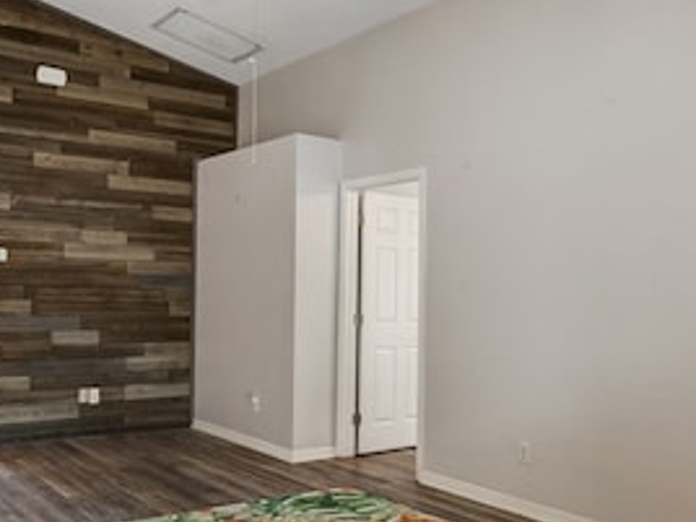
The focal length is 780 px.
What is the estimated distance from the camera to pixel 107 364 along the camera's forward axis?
250 inches

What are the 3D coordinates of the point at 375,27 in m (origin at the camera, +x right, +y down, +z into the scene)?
(0.18, -1.63, 5.50)

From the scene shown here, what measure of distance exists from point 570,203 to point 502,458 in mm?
1490

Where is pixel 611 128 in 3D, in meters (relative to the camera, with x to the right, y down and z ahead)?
(1.32, -0.67, 4.01)

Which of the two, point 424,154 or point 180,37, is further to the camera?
point 180,37

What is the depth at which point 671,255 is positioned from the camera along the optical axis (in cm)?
373

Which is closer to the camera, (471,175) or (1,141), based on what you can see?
(471,175)

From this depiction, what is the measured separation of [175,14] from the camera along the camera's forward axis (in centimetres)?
590

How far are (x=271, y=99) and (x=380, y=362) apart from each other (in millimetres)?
2423

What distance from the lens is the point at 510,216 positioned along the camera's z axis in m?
4.50

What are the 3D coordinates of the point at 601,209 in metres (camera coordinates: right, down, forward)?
(1.29, -0.26, 4.04)

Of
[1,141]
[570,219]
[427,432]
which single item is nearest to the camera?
[570,219]

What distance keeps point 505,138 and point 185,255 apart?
3.34m

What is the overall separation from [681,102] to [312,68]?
309cm

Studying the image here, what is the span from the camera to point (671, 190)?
375cm

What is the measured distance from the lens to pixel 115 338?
6415 mm

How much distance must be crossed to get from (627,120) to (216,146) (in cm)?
400

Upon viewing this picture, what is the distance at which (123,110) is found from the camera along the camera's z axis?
21.3ft

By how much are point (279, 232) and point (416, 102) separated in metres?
1.42

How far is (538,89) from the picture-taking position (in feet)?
14.3

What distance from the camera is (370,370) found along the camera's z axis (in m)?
5.82

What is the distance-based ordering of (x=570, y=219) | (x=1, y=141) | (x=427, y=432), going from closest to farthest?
(x=570, y=219)
(x=427, y=432)
(x=1, y=141)
